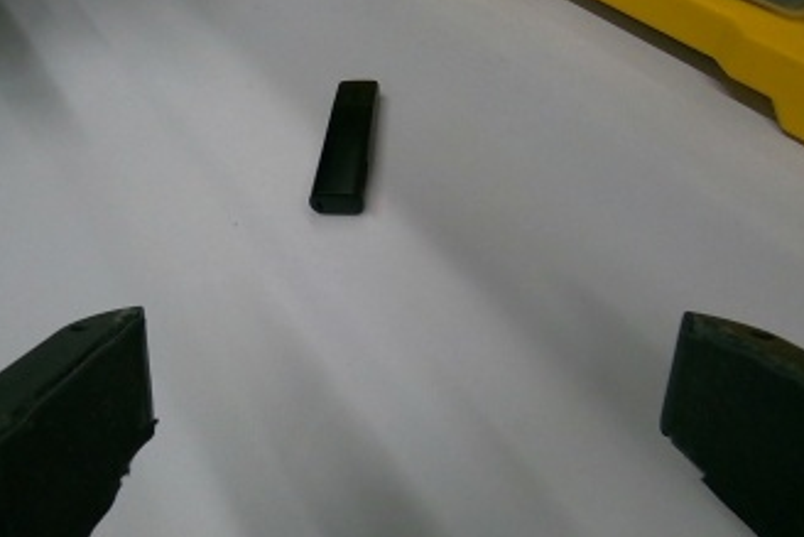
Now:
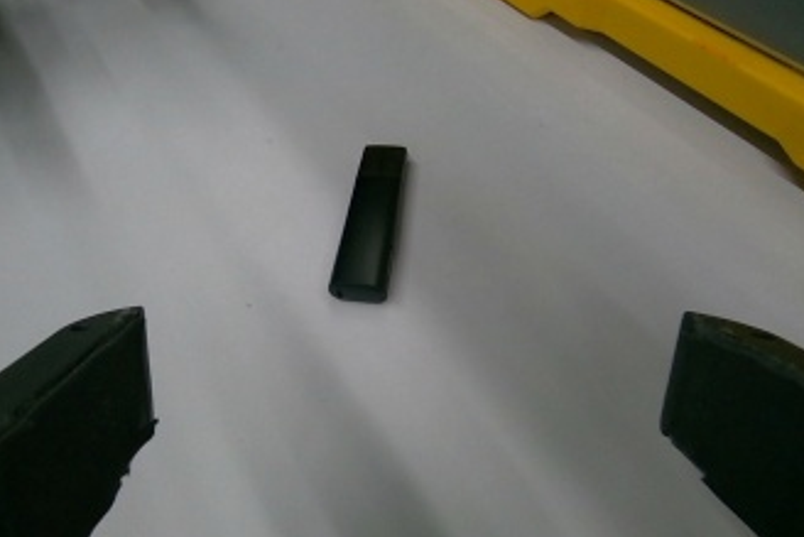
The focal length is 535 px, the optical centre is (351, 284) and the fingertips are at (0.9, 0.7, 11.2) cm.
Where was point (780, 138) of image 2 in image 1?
[713, 52]
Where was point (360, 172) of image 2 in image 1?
[335, 105]
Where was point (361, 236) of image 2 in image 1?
[338, 155]
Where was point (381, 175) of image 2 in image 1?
[355, 104]
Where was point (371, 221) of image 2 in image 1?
[347, 140]
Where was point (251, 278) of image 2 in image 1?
[236, 201]
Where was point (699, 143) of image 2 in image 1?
[643, 66]
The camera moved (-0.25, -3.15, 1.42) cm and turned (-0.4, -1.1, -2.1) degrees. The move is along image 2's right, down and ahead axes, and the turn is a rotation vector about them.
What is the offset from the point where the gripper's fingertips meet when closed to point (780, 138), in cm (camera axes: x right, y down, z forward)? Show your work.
Same point in image 1: (713, 52)
Lens distortion: small
With the camera's turn undone = (713, 52) rotated by (0.4, 1.1, 2.1) degrees = (738, 58)
Shift in y = 58 - 138 = -80 px
Pixels from centre = 58 - 284 = -226 px
Depth = (focal length * move down - pixels from centre * move ahead) / shift = (535 * (-3.15) - (-226) * 1.42) / (-80) = (-1685.25 - (-320.92)) / (-80) = -1364.33 / (-80) = 17.1 cm
Right of the camera ~ 13.9 cm
Down from the camera ~ -4.7 cm
Offset = (right, down, depth) - fingertips = (13.9, -4.7, 17.1) - (0.9, 0.7, 11.2) = (13.0, -5.4, 5.9) cm
Is that point where the fingertips would close? no
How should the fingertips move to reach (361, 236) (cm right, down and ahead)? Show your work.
Same point in image 1: (338, 155)
Lens distortion: small
With the camera's turn undone = (338, 155) rotated by (0.4, 1.1, 2.1) degrees = (353, 151)
Shift in y = 151 - 236 = -85 px
Pixels from centre = 151 - 284 = -133 px
Depth = (focal length * move down - pixels from centre * move ahead) / shift = (535 * (-3.15) - (-133) * 1.42) / (-85) = (-1685.25 - (-188.86)) / (-85) = -1496.39 / (-85) = 17.6 cm
Right of the camera = (x - centre x) * depth / focal length = (361 - 351) * 17.6 / 535 = 0.3 cm
Down from the camera = (y - centre y) * depth / focal length = (236 - 284) * 17.6 / 535 = -1.6 cm
Offset = (right, down, depth) - fingertips = (0.3, -1.6, 17.6) - (0.9, 0.7, 11.2) = (-0.6, -2.3, 6.4) cm
Is that point where the fingertips would close? no
